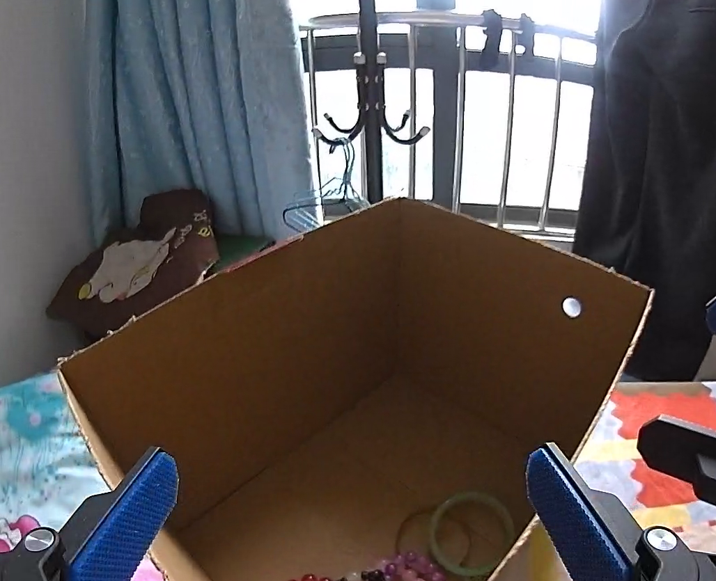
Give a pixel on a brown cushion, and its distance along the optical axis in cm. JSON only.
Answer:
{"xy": [132, 266], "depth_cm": 85.0}

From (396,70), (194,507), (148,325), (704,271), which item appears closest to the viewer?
(148,325)

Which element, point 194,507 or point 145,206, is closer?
point 194,507

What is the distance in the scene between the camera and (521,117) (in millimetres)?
1018

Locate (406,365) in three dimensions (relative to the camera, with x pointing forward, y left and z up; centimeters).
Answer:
(46.9, -5.4, -8.3)

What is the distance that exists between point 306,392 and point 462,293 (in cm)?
16.4

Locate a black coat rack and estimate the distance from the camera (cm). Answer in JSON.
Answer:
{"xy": [369, 58], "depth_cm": 64.6}

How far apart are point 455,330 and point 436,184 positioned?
2.769ft

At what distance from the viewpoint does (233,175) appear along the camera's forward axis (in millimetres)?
944

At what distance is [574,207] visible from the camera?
1.130 meters

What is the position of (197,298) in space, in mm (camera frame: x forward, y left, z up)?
(262, 102, -4)

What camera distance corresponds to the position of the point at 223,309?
0.920 feet

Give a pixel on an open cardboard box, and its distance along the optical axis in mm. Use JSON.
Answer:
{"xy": [244, 329], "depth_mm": 299}

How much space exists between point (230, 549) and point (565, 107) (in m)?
1.180

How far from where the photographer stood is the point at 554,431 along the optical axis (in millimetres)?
349

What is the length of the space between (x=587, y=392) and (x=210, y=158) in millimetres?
895

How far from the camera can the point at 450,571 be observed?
0.281 m

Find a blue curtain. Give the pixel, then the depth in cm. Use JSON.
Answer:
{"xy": [195, 58], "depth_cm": 79.1}

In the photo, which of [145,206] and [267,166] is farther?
[145,206]

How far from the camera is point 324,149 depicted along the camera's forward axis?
1.141m

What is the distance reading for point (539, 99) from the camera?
98.3cm
